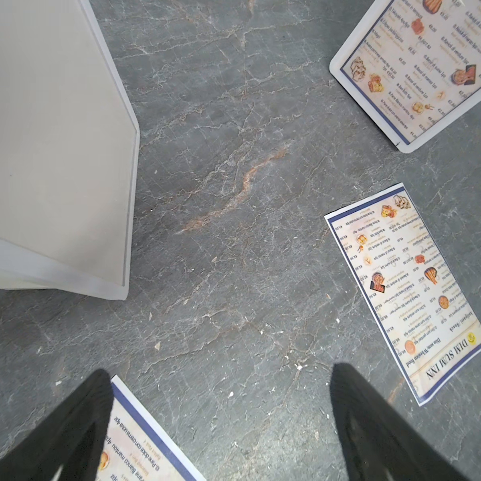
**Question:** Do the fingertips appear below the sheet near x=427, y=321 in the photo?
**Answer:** yes

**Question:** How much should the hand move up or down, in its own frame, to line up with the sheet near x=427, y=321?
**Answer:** down by 139mm

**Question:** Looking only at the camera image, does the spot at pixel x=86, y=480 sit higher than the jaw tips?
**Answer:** no

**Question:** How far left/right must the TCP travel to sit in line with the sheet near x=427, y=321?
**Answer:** right by 244mm

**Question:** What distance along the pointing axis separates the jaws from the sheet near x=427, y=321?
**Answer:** approximately 174mm

